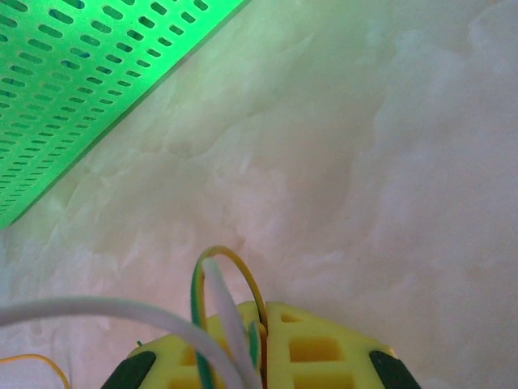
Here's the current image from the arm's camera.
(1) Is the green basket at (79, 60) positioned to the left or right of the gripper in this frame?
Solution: left
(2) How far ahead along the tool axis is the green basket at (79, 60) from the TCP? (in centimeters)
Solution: 6.7
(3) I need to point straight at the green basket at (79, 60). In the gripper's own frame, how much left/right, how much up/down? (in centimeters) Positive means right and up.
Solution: [-7.1, 6.7]
